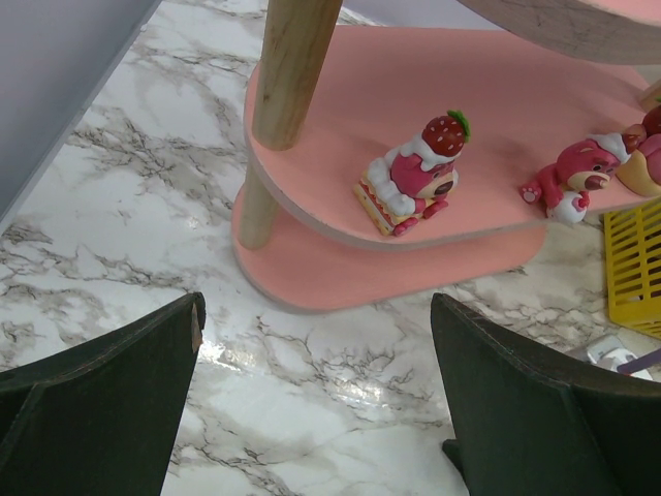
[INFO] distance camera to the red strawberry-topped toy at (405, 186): 217 mm
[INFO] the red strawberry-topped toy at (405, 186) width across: 68 mm
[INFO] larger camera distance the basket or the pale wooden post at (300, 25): The basket
